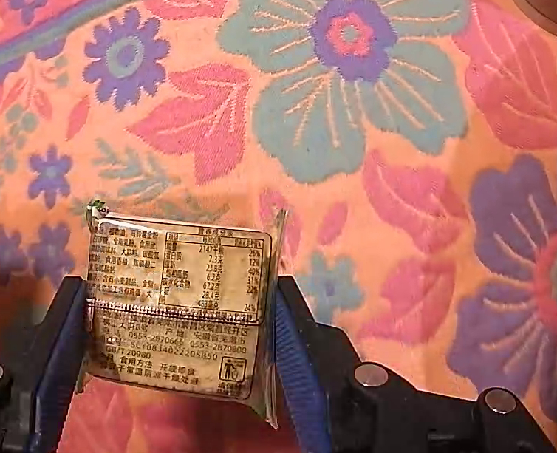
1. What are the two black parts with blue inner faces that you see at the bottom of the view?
My gripper's fingers
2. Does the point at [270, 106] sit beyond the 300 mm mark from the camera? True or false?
False
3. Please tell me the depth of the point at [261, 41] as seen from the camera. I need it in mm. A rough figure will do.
201
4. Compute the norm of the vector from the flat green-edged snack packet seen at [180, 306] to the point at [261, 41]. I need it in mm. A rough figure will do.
141
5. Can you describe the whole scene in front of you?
I see a clear-wrapped, beige, squarish packet printed with Chinese text, between the black and blue fingers of my gripper. Beneath it is an orange fabric covered with large pink, purple and teal flowers and leaves.
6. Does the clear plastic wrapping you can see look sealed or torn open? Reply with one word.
Sealed
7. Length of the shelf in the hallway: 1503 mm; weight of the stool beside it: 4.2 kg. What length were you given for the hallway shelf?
1503 mm
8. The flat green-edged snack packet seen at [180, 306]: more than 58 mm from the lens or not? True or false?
True
